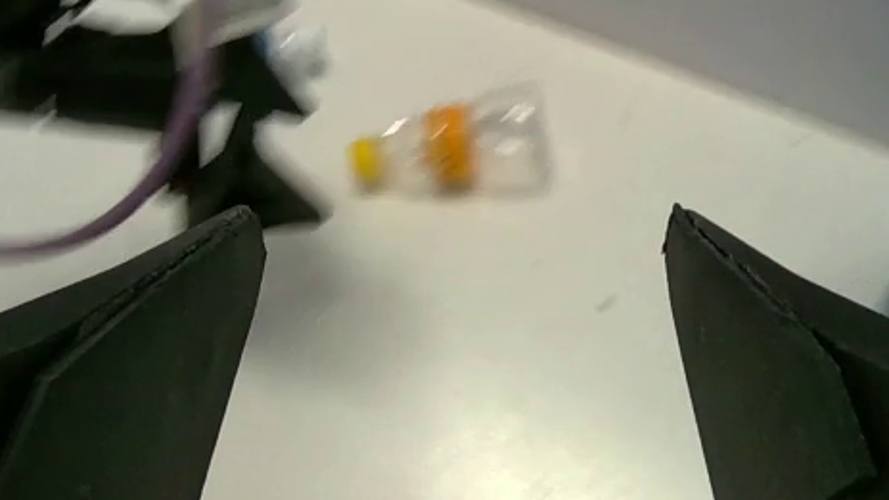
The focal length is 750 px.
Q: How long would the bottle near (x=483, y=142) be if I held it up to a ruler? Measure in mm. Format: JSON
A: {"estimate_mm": 152}
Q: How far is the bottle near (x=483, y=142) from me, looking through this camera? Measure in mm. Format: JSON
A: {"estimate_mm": 596}
